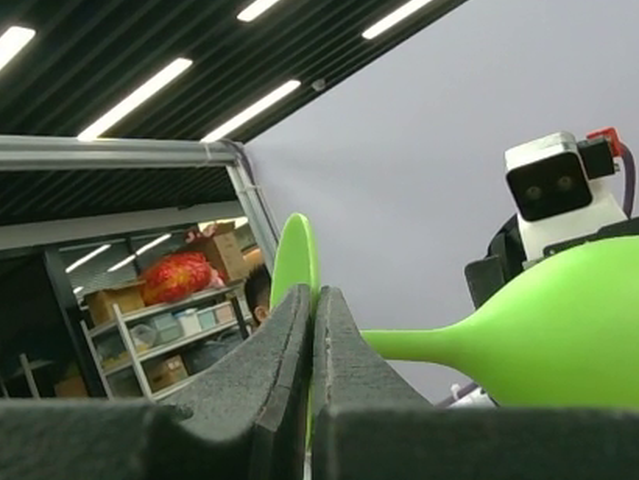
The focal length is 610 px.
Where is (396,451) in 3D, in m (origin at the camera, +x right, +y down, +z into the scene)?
(0.004, 0.011, 0.032)

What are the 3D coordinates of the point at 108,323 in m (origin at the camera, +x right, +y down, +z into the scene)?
(-1.437, 0.567, 4.196)

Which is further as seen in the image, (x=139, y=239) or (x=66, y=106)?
(x=139, y=239)

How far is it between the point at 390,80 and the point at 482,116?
15.0 centimetres

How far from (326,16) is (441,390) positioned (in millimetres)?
2645

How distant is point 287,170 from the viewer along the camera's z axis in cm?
99.5

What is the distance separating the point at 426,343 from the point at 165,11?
263.7 cm

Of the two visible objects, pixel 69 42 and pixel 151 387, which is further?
pixel 151 387

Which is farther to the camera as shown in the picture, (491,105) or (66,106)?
(66,106)

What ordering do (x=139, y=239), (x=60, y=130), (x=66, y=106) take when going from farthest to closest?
(x=139, y=239) → (x=60, y=130) → (x=66, y=106)

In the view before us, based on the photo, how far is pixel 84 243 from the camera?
4.370 meters

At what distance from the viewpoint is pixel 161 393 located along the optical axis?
4.188 meters

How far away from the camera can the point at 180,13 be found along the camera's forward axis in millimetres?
2579

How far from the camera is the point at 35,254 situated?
4310 mm

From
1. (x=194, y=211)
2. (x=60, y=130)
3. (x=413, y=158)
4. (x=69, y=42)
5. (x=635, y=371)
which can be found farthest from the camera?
(x=194, y=211)

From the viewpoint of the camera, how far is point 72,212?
4.283 meters

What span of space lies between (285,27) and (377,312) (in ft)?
8.104

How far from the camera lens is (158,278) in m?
4.306

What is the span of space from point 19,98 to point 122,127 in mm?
746

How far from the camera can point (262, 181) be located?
1023mm

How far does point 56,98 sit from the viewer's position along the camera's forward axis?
9.262 ft

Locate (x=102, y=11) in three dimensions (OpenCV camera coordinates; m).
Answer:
(-0.845, -0.888, 2.351)

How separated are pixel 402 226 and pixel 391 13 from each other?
9.202 feet
